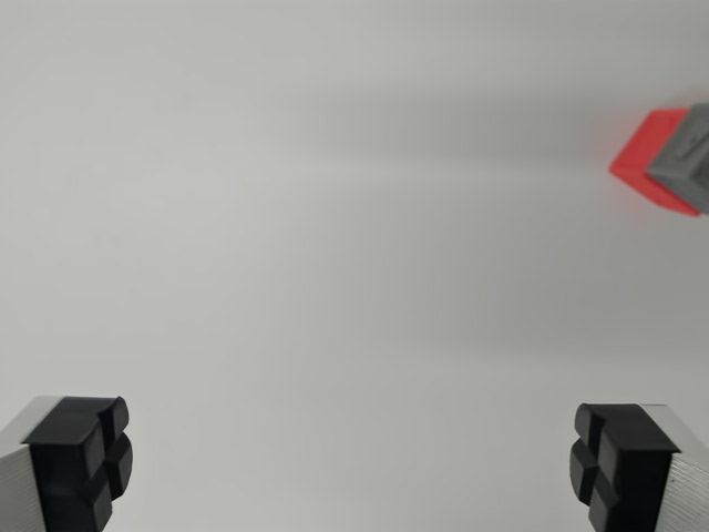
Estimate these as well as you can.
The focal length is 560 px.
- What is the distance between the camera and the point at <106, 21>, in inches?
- 16.2 inches.
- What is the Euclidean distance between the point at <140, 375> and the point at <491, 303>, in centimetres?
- 30.5 centimetres.
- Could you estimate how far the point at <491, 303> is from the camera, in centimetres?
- 46.6 centimetres.
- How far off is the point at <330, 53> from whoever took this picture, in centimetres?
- 42.0 centimetres.
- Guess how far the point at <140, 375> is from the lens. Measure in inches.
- 18.5 inches.
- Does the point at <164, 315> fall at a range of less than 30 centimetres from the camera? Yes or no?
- No.
